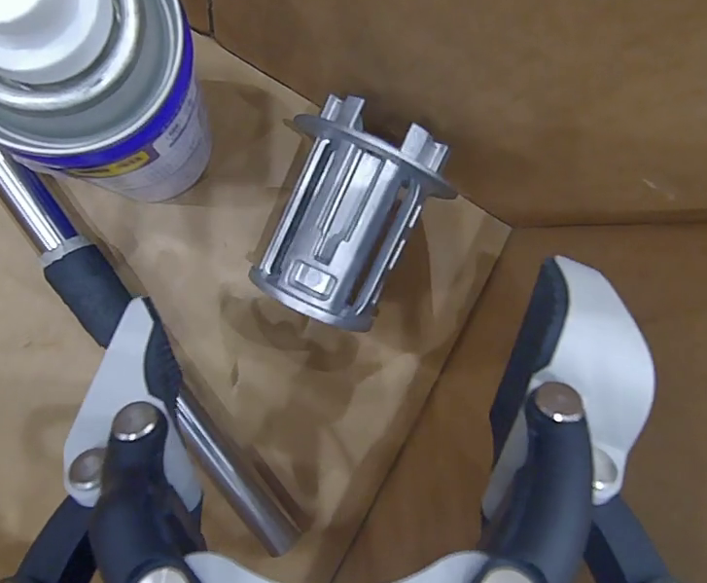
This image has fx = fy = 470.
Give the 3D distance separating the spot at (245,1) and the spot at (106,224). I need it in inches. Roughly is fine.
4 inches.

How much depth separates the spot at (575,538) from the spot at (106,224)? I need it in inches. Roughly is fine.
4 inches.

Give me the range from the camera to the spot at (245,1). I need it in inches. Roughly is fine.
5 inches.

How far apart are the spot at (384,382) and the spot at (575,538) in real space, point to point? I need it in inches. Roughly is fine.
5 inches.

What's the depth to the spot at (430,437)? I need it in inches. Roughly is fine.
7 inches.

